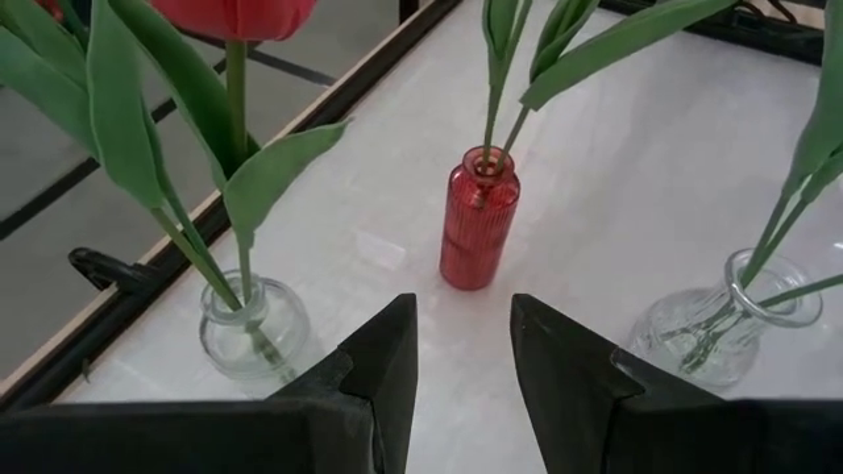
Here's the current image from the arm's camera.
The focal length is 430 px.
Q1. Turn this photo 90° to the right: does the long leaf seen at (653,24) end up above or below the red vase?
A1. below

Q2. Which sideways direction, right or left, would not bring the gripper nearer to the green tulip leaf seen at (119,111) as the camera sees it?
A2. right

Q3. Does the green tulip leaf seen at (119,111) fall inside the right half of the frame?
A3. no

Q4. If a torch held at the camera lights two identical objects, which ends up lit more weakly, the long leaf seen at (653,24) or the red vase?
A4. the red vase

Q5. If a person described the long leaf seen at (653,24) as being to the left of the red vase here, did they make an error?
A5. yes

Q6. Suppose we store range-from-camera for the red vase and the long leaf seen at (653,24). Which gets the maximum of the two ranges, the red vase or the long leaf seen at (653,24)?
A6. the red vase

